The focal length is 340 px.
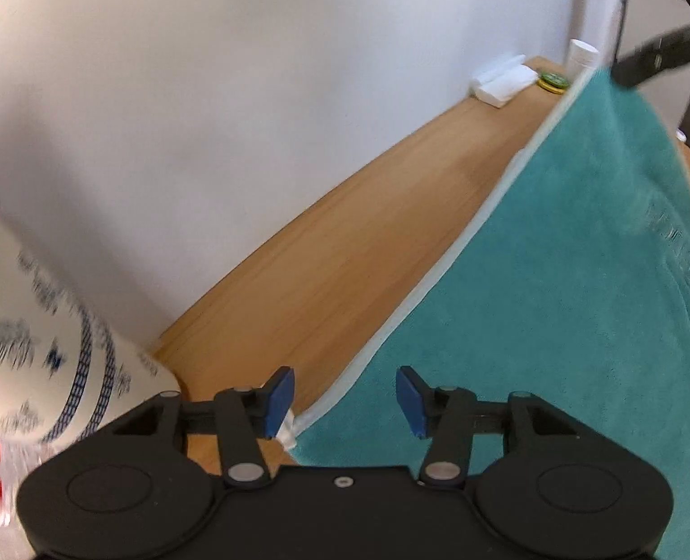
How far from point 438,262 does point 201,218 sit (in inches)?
6.51

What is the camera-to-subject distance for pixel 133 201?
0.540 feet

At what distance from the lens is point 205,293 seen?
23.7cm

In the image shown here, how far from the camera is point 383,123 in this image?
0.283 metres

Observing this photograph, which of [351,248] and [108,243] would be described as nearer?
[108,243]

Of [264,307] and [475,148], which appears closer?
[264,307]

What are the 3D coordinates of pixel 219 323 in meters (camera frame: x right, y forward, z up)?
(-0.088, 0.224, -0.030)

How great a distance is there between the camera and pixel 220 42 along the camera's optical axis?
5.62 inches

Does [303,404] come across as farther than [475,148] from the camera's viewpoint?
No

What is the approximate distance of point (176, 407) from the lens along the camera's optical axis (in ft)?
0.267

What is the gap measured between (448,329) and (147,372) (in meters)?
0.179

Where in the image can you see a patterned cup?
(44,343)

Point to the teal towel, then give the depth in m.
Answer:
(547, 321), 0.195 m

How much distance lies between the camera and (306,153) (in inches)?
9.69

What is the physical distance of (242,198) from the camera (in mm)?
229

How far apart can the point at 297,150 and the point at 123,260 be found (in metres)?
0.146

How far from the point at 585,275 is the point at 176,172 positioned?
29.1 cm

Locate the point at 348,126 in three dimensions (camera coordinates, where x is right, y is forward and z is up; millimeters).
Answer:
(3, 257, 127)

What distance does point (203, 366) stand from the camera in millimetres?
206

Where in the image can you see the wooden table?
[345, 253]
